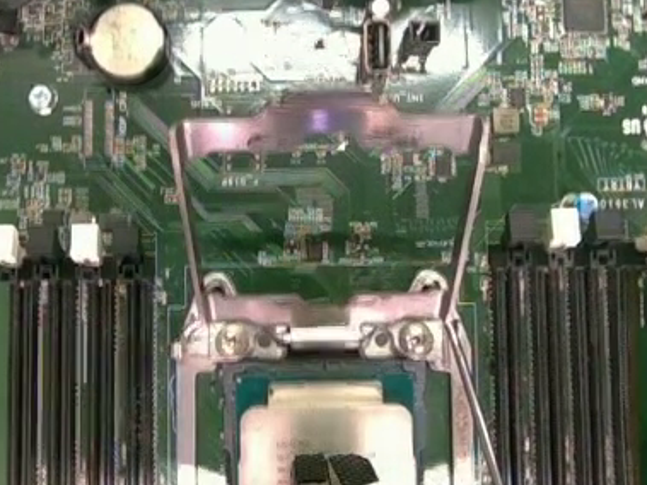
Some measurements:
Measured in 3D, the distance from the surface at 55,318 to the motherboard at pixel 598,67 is 6.2 inches.
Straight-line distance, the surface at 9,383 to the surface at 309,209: 3.5 inches.
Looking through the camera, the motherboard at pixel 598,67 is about 7.2 inches away.
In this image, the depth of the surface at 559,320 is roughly 7.0 inches.
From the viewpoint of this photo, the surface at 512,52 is 7.2 inches away.
